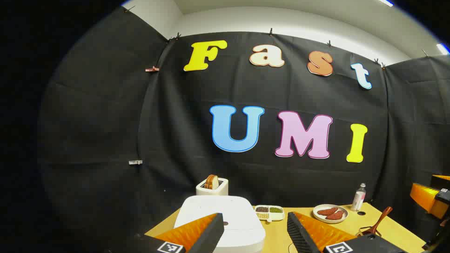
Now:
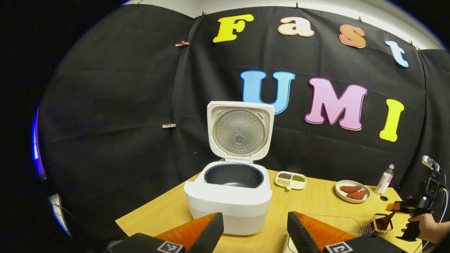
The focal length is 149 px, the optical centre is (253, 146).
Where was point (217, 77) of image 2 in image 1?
[185, 111]
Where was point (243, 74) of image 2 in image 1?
[212, 109]
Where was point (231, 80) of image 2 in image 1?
[200, 114]
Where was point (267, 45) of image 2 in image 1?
[237, 77]
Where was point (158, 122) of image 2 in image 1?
[124, 158]
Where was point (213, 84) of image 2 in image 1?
[181, 118]
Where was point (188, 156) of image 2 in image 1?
[157, 194]
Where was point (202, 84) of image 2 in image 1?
[170, 117]
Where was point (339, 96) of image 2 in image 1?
[306, 128]
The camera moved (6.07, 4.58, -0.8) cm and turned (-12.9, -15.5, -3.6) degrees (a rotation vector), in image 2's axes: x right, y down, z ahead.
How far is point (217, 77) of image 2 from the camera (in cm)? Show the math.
In image 1: (185, 111)
Lens distortion: too large to triangulate
Depth: about 85.5 cm
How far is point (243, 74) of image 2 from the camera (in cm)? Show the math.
In image 1: (212, 109)
Lens distortion: too large to triangulate
Depth: about 80.5 cm
